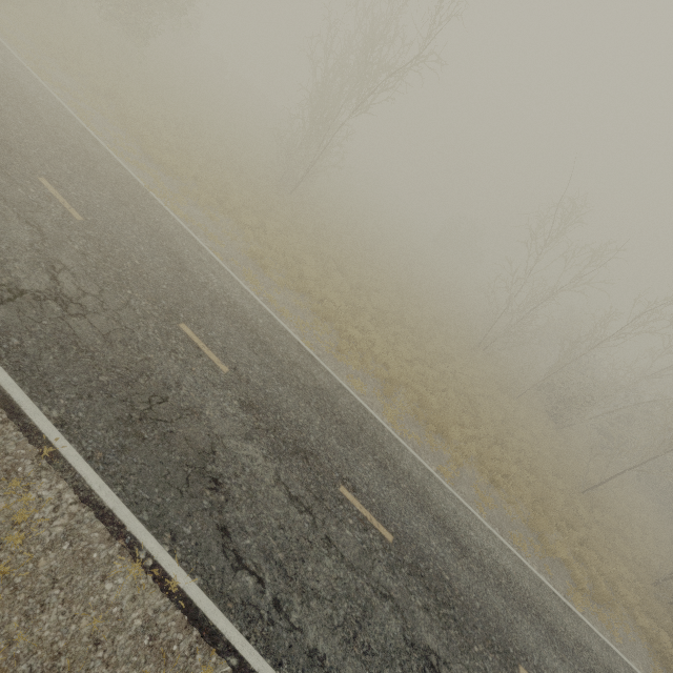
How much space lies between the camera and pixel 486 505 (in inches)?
478

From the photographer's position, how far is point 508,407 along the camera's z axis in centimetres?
2120

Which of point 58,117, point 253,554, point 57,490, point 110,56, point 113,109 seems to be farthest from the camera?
point 110,56

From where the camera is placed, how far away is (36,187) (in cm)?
901

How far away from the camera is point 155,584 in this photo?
5180mm

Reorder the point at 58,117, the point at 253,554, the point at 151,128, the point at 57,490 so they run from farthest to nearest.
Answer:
1. the point at 151,128
2. the point at 58,117
3. the point at 253,554
4. the point at 57,490

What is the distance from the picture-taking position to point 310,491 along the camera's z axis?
7.75 meters

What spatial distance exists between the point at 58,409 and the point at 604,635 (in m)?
17.1

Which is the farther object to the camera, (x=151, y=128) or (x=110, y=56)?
(x=110, y=56)

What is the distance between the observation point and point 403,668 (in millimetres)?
6363

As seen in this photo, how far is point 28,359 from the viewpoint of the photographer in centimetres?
613

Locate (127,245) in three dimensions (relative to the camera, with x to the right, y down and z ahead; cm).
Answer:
(-599, -261, 965)

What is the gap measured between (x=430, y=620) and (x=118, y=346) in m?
9.07

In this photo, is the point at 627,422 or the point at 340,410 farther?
the point at 627,422

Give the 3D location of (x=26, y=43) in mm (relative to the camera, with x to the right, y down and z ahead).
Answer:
(-13898, -13143, 15102)

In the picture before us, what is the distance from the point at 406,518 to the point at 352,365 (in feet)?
18.8

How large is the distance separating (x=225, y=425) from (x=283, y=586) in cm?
331

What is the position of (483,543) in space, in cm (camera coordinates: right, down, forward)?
(451, 635, 1034)

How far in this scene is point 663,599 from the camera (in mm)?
15391

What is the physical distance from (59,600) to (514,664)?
31.3 feet

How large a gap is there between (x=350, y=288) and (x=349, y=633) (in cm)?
1545

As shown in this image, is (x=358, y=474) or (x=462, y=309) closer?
(x=358, y=474)

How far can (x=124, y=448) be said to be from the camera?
6.07 metres
